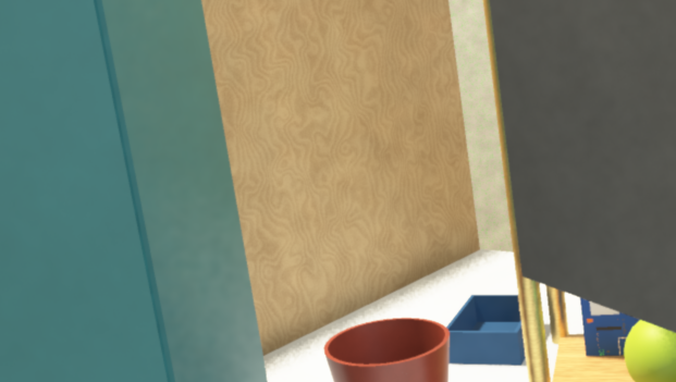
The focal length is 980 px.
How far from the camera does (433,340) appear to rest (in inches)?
27.69

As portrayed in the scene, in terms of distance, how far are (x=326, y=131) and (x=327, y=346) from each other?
368 mm

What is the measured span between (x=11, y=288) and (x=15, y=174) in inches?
2.35

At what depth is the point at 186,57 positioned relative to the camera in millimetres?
570

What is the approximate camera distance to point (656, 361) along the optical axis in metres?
0.693

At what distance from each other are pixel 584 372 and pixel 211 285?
360 millimetres

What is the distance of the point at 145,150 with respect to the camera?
0.489 meters

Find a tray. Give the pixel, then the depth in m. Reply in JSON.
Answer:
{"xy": [488, 342], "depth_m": 0.842}

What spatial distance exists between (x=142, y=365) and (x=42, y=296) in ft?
0.199

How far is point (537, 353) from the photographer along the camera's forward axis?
2.272ft

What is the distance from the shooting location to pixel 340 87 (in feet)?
3.362

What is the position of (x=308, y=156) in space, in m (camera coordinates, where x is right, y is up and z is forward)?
(-0.030, 0.036, 0.997)

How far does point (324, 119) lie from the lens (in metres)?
1.011

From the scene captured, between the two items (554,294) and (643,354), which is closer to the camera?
(643,354)

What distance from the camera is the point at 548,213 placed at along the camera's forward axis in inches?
22.91

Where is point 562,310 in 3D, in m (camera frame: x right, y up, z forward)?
(0.197, -0.105, 0.861)
